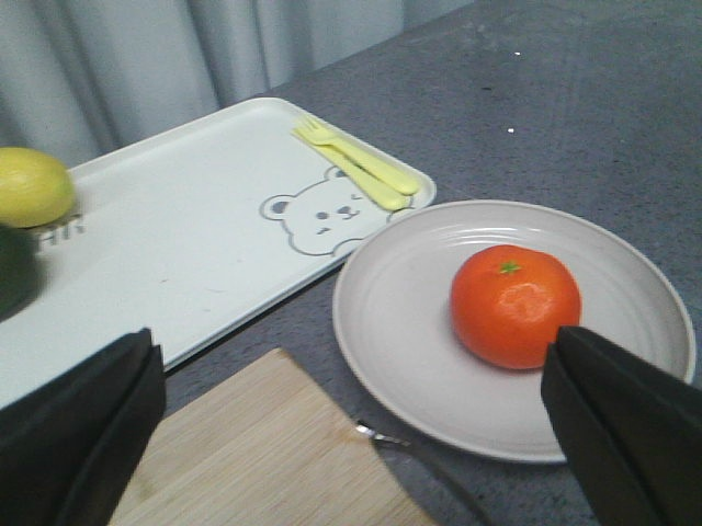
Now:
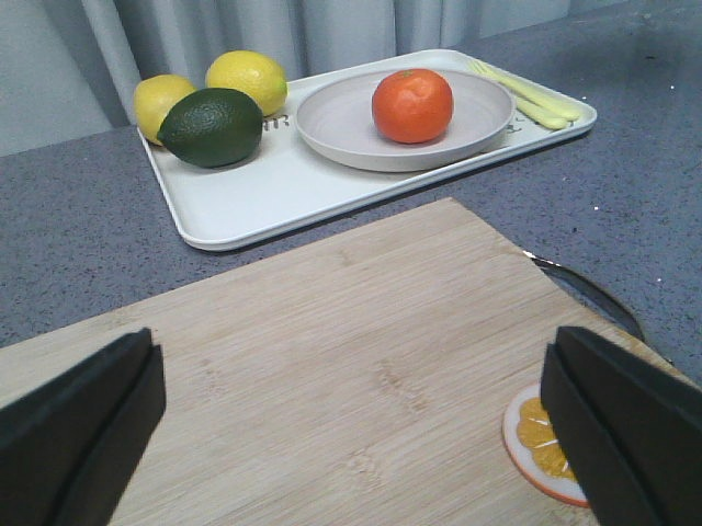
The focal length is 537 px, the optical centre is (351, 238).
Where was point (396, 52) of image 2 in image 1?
[218, 100]
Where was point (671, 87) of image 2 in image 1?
[510, 130]
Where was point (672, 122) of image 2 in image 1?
[514, 183]
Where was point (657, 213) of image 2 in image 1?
hidden
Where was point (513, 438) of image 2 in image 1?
out of view
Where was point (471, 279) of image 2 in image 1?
[302, 499]
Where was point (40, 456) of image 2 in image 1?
on the gripper
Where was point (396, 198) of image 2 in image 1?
[216, 345]
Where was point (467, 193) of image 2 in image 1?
[302, 322]
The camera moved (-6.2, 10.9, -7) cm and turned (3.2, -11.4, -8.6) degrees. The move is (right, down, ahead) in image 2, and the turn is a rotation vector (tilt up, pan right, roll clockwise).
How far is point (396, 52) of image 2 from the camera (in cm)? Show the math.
In image 1: (218, 100)
Lens distortion: small
Corrected for the turn = (218, 100) rotated by (-3.2, 11.4, 8.6) degrees = (347, 125)
Shift in y = 125 - 52 = 73 px
Pixels from centre = 125 - 238 = -113 px
Depth = (focal length * move down - pixels from centre * move ahead) / shift = (537 * 10.9 - (-113) * (-7)) / 73 = (5853.3 - 791) / 73 = 5062.3 / 73 = 69.3 cm
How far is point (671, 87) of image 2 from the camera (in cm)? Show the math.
In image 1: (510, 130)
Lens distortion: small
Corrected for the turn = (510, 130) rotated by (-3.2, 11.4, 8.6) degrees = (647, 188)
Shift in y = 188 - 87 = 101 px
Pixels from centre = 188 - 238 = -50 px
Depth = (focal length * move down - pixels from centre * move ahead) / shift = (537 * 10.9 - (-50) * (-7)) / 101 = (5853.3 - 350) / 101 = 5503.3 / 101 = 54.5 cm
